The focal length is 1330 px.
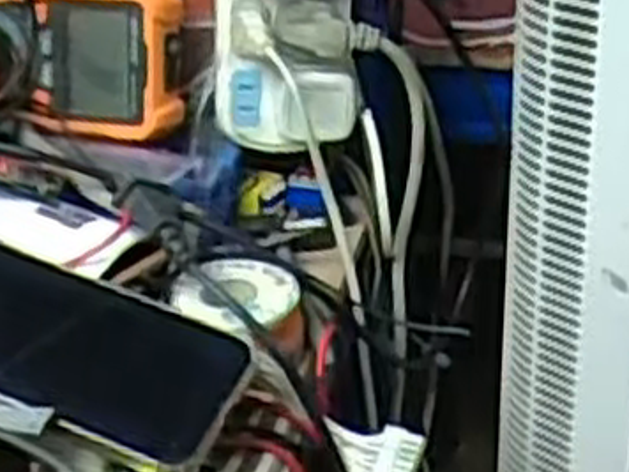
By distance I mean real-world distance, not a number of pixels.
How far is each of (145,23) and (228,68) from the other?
0.05 metres

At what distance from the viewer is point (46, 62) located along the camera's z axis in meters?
0.70

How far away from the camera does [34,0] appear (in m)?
0.67

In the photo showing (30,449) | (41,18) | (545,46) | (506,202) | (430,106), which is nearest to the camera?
(30,449)

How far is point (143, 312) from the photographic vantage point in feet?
1.91

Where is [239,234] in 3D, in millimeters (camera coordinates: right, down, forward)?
(-38, -1, 679)

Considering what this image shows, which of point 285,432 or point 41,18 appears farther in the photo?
point 41,18

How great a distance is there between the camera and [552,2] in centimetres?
109.9

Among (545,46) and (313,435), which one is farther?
(545,46)

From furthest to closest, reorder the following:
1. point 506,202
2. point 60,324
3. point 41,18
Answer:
point 506,202 > point 41,18 > point 60,324

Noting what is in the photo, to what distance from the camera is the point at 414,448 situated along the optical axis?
2.018 ft

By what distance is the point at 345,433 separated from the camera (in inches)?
24.89

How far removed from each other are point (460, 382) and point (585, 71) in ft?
1.09

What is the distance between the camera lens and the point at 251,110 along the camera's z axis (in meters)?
0.71

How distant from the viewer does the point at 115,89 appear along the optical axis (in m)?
0.70

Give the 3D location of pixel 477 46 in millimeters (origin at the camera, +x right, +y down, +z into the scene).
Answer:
(104, -120, 841)

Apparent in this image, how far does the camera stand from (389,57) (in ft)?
2.26

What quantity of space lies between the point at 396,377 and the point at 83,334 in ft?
0.78

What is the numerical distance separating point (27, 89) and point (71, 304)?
0.523 feet

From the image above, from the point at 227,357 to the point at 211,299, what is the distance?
53mm

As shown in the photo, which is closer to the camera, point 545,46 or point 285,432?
point 285,432

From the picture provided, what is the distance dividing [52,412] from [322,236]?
25.1cm

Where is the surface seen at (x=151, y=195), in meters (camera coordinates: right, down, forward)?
(-0.076, -0.019, 0.620)
